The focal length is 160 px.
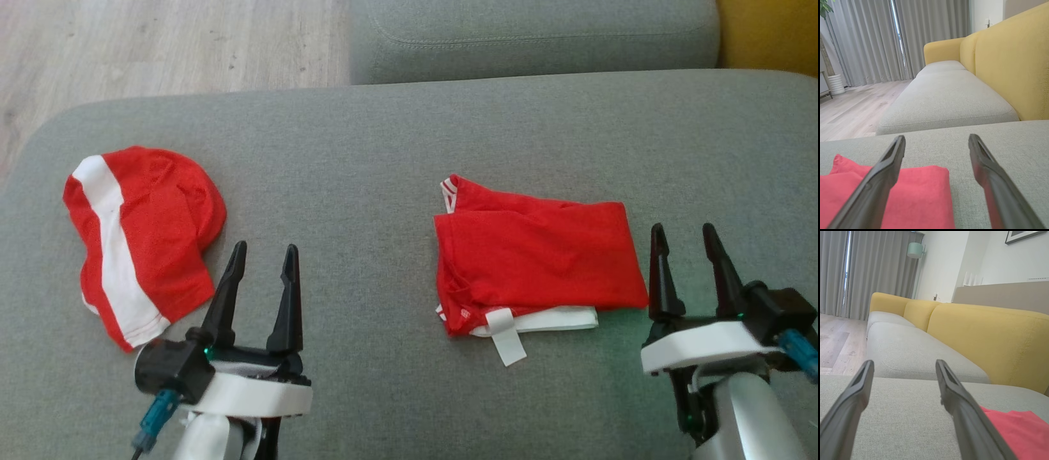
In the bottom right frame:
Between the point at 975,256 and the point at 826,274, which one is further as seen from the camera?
the point at 826,274

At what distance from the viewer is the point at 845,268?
9.613 feet

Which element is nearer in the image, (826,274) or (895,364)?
(895,364)

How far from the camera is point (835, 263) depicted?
2831 millimetres

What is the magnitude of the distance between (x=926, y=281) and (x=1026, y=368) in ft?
8.162

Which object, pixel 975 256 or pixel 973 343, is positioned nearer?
pixel 973 343

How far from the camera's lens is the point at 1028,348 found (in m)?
0.773

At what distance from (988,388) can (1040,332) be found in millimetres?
414

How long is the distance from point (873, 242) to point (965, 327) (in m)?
3.080

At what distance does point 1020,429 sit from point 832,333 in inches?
86.68

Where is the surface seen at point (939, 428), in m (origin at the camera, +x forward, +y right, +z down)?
(0.278, 0.010, 0.149)

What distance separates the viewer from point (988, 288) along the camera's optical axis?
1.475 metres

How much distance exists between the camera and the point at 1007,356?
32.16 inches

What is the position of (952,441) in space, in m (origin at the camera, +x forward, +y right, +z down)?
(0.259, 0.031, 0.159)

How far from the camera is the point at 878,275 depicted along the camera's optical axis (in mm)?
3224

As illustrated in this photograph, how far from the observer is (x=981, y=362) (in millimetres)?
946

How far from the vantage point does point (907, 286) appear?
3537 mm

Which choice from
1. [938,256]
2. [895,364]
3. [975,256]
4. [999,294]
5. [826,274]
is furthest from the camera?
[826,274]

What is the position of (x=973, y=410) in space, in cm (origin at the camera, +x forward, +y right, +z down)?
(7.1, 1.7, 2.9)

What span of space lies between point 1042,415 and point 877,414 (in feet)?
1.441

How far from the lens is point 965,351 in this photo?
3.566 ft

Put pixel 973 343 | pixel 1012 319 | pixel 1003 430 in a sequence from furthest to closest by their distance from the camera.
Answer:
pixel 973 343
pixel 1012 319
pixel 1003 430

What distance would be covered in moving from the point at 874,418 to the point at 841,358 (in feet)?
4.005
